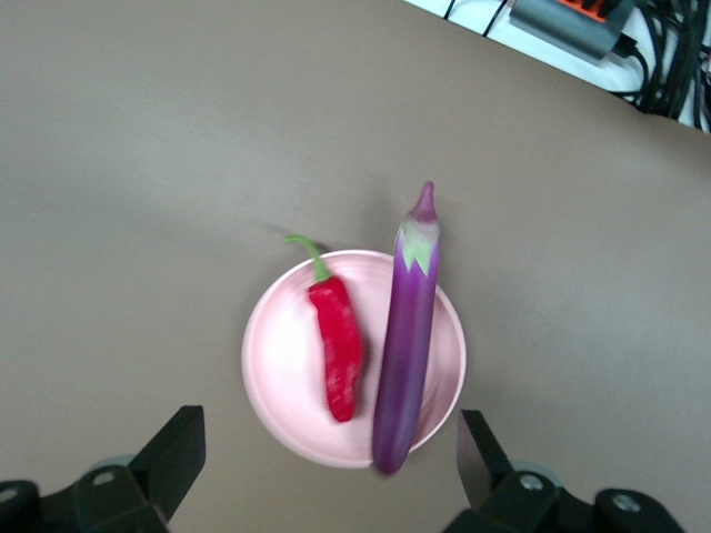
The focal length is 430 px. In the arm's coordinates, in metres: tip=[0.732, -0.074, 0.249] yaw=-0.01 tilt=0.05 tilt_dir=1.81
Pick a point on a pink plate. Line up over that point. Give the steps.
Pink plate: at (282, 360)
Going straight down, the gripper lands at: (350, 335)
Gap right in the picture ≈ -0.066 m
Gap up in the picture ≈ -0.028 m
Picture right, in the arm's axes = (cos(yaw), sin(yaw)) = (cos(-0.01), sin(-0.01)) = (1.000, -0.010)
Picture up, in the arm's axes = (-sin(yaw), cos(yaw)) = (0.010, 1.000)
Move = gap right × picture right + gap up × picture up = -0.066 × (1.000, -0.010) + (-0.028) × (0.010, 1.000) = (-0.066, -0.027) m
Target = tip + move = (0.732, -0.074) + (-0.066, -0.027) = (0.666, -0.101) m
Distance to move = √((-0.066)² + (-0.027)²) = 0.071 m
Already lined up (within 0.02 m)? 0.071 ≥ 0.02, so no
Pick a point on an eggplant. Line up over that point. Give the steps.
Eggplant: at (416, 265)
Going straight down, the gripper lands at: (350, 335)
Gap right in the picture ≈ 0.052 m
Gap up in the picture ≈ 0.060 m
Picture right, in the arm's axes = (cos(yaw), sin(yaw)) = (cos(-0.01), sin(-0.01)) = (1.000, -0.010)
Picture up, in the arm's axes = (-sin(yaw), cos(yaw)) = (0.010, 1.000)
Move = gap right × picture right + gap up × picture up = 0.052 × (1.000, -0.010) + 0.060 × (0.010, 1.000) = (0.053, 0.059) m
Target = tip + move = (0.732, -0.074) + (0.053, 0.059) = (0.785, -0.015) m
Distance to move = √(0.053² + 0.059²) = 0.079 m
Already lined up (within 0.02 m)? 0.079 ≥ 0.02, so no
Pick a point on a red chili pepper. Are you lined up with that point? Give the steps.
Red chili pepper: at (329, 297)
Going straight down, the gripper lands at: (350, 335)
Gap right in the picture ≈ -0.017 m
Gap up in the picture ≈ 0.034 m
Picture right, in the arm's axes = (cos(yaw), sin(yaw)) = (cos(-0.01), sin(-0.01)) = (1.000, -0.010)
Picture up, in the arm's axes = (-sin(yaw), cos(yaw)) = (0.010, 1.000)
Move = gap right × picture right + gap up × picture up = -0.017 × (1.000, -0.010) + 0.034 × (0.010, 1.000) = (-0.017, 0.034) m
Target = tip + move = (0.732, -0.074) + (-0.017, 0.034) = (0.715, -0.040) m
Distance to move = √((-0.017)² + 0.034²) = 0.038 m
Lined up (within 0.02 m)? 0.038 ≥ 0.02, so no
